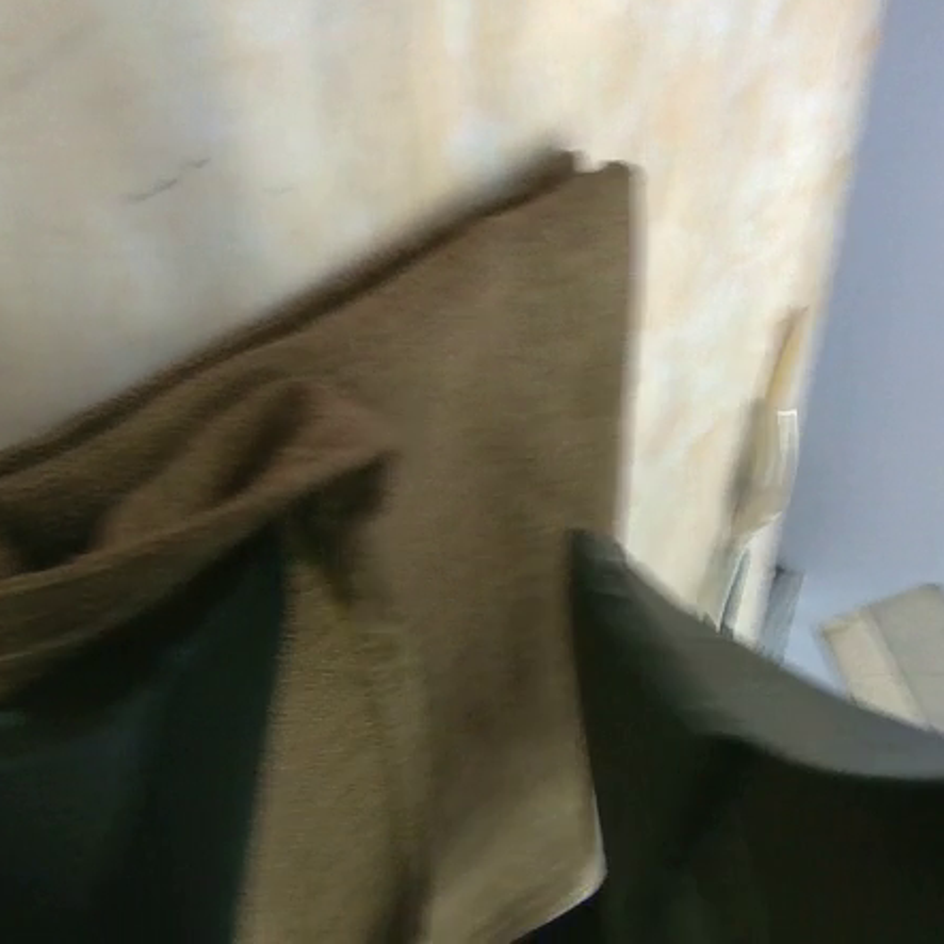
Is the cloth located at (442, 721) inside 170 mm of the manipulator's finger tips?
yes
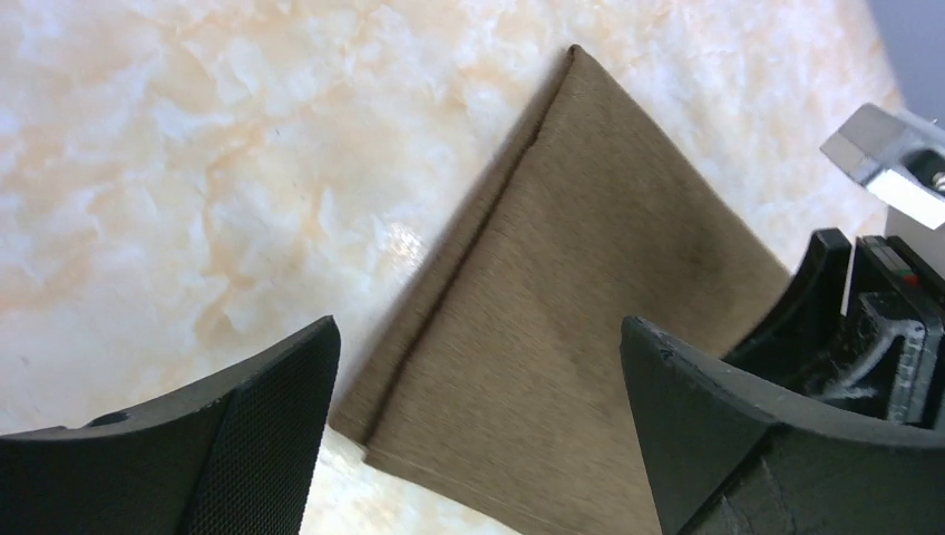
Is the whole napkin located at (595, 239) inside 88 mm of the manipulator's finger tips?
no
